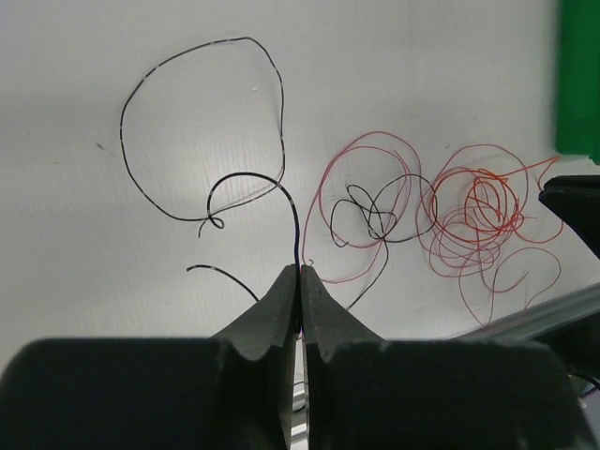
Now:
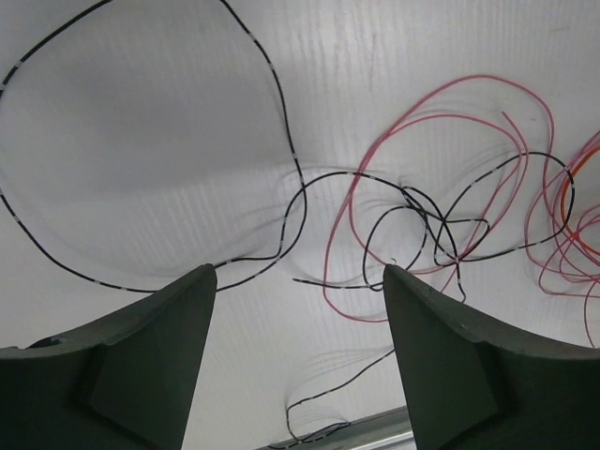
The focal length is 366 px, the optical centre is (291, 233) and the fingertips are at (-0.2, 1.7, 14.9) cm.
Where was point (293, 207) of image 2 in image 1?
[289, 192]
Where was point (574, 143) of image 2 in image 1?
[432, 173]
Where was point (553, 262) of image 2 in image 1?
[434, 248]
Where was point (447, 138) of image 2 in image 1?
[369, 161]
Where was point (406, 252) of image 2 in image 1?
[352, 231]
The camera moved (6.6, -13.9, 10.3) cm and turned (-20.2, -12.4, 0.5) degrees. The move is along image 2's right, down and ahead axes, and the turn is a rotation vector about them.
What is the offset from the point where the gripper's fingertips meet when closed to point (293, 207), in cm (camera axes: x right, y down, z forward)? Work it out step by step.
In image 1: (289, 192)
Lens distortion: small
Without the rotation = (289, 192) rotated by (20.2, 12.4, -0.5) degrees = (374, 46)
Disparity in y = 46 - 207 = -161 px
Pixels from centre = 46 - 233 = -187 px
Depth = (focal length * move down - pixels from centre * move ahead) / disparity = (366 * (-13.9) - (-187) * 10.3) / (-161) = (-5087.4 - (-1926.1)) / (-161) = -3161.3 / (-161) = 19.6 cm
Right of the camera = (x - centre x) * depth / focal length = (293 - 291) * 19.6 / 366 = 0.1 cm
Down from the camera = (y - centre y) * depth / focal length = (207 - 233) * 19.6 / 366 = -1.4 cm
From the fingertips = (right, down, depth) - fingertips = (0.1, -1.4, 19.6) - (-0.2, 1.7, 14.9) = (0.3, -3.1, 4.7) cm
Between the fingers? no
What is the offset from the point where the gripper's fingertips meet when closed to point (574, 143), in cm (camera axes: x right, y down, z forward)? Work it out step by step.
In image 1: (432, 173)
Lens distortion: small
Without the rotation = (432, 173) rotated by (20.2, 12.4, -0.5) degrees = (563, 4)
Disparity in y = 4 - 143 = -139 px
Pixels from centre = 4 - 233 = -229 px
Depth = (focal length * move down - pixels from centre * move ahead) / disparity = (366 * (-13.9) - (-229) * 10.3) / (-139) = (-5087.4 - (-2358.7)) / (-139) = -2728.7 / (-139) = 19.6 cm
Right of the camera ≈ 15.8 cm
Down from the camera ≈ -5.0 cm
From the fingertips = (right, down, depth) - fingertips = (15.8, -5.0, 19.6) - (-0.2, 1.7, 14.9) = (16.0, -6.7, 4.7) cm
Between the fingers? no
